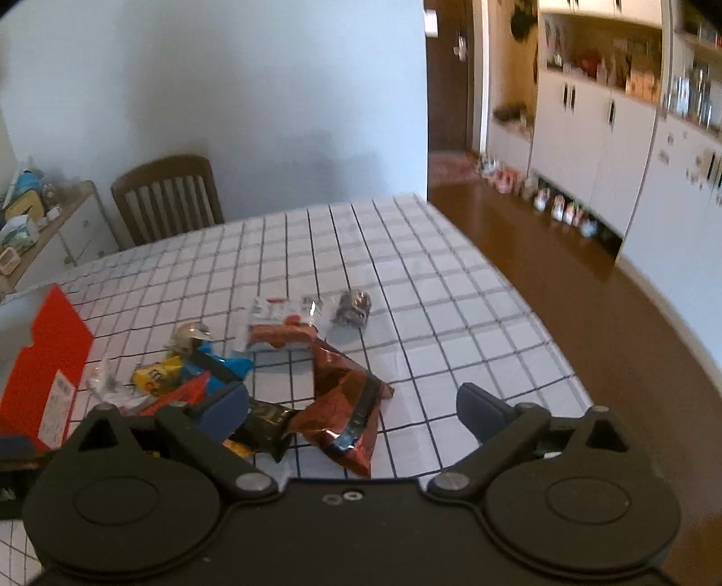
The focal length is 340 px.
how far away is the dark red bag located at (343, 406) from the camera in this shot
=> Approximately 22.6 cm
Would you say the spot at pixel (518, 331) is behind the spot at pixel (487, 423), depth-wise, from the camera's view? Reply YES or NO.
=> YES
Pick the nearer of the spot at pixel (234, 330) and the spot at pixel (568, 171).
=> The spot at pixel (234, 330)
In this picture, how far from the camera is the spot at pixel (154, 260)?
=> Approximately 48.7 cm
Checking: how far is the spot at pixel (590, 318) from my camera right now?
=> Approximately 125.5 cm
